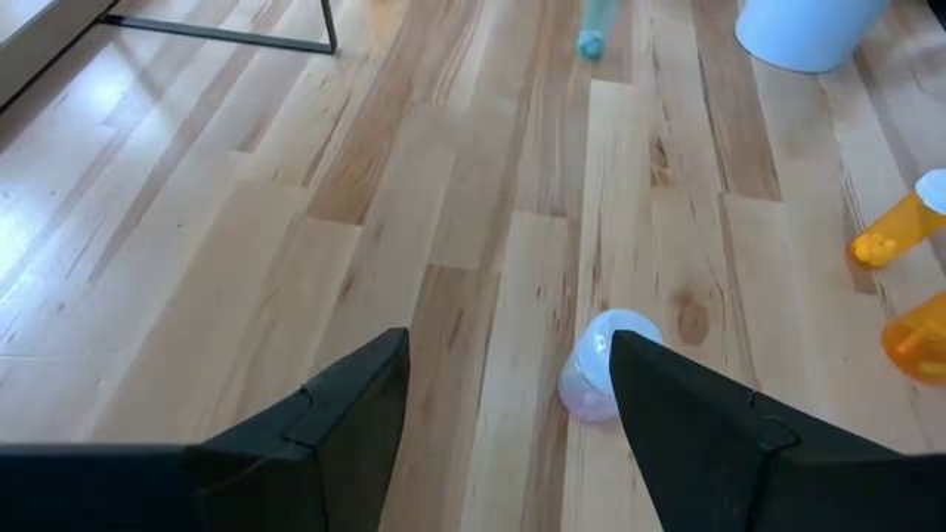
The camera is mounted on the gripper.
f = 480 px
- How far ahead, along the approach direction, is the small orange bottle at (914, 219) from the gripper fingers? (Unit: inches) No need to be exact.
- 6 inches
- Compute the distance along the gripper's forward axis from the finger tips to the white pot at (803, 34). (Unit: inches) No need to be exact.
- 12 inches
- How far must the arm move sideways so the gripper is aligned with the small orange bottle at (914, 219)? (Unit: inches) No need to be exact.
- Right 9 inches
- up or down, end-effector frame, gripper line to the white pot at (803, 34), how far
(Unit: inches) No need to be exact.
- Up 4 inches
